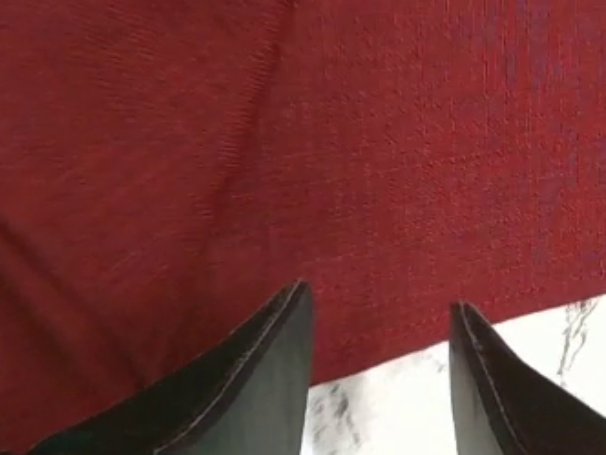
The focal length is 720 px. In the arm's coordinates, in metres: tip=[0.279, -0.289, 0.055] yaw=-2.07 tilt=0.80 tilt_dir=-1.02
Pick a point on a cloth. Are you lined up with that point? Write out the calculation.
Cloth: pixel (177, 48)
Where the gripper would land if lowered vertically: (315, 279)
Gap right in the picture ~ -0.031 m
Gap up in the picture ~ 0.056 m
Picture right, in the arm's axes = (cos(yaw), sin(yaw)) = (cos(-2.07), sin(-2.07)) = (-0.479, -0.878)
Picture up, in the arm's axes = (-sin(yaw), cos(yaw)) = (0.878, -0.479)
Move = gap right * picture right + gap up * picture up = -0.031 * (-0.479, -0.878) + 0.056 * (0.878, -0.479) = (0.064, 0.000) m
Target = tip + move = (0.279, -0.289) + (0.064, 0.000) = (0.343, -0.289) m
Distance to move = sqrt(0.064**2 + 0.000**2) = 0.064 m
Lined up (within 0.02 m)? 0.064 >= 0.02, so no
